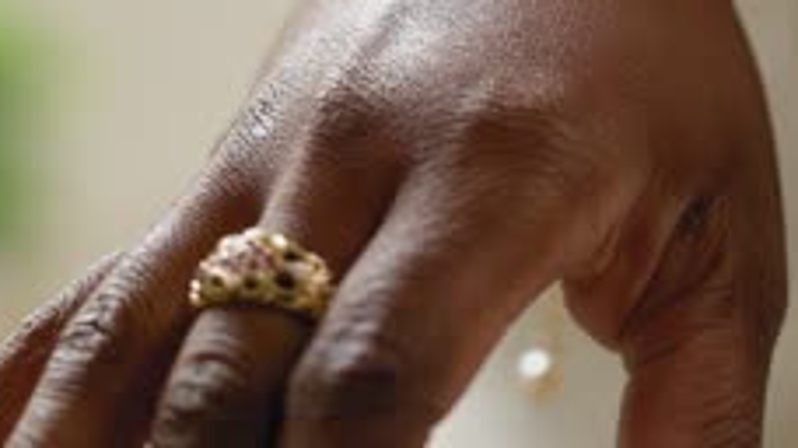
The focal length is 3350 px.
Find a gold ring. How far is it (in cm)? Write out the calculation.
Position in the image: (264, 274)
Opposite edges: (197, 271), (330, 281)
Apparent size = √((330 - 197)² + (281 - 271)²) = 133 px
True size ≈ 1.8 cm
Distance = focal length · true size / apparent size = 3350 · 1.8 / 133 = 45.3 cm
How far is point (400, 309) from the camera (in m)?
0.451
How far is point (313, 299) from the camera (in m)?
0.458
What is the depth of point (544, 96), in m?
0.480
